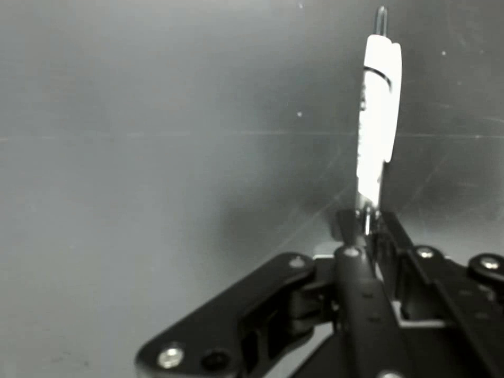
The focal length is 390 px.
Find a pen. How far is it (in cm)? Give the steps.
Pixel: (375, 111)
Endpoints: (359, 118), (397, 122)
Size in the image = √((397 − 359)² + (122 − 118)²) = 38 px
Physical size ≈ 1.5 cm
Depth = focal length × physical size ÷ size in the image = 390 × 1.5 ÷ 38 = 15.4 cm
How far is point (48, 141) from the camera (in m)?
0.177
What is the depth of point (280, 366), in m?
0.113
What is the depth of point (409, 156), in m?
0.172
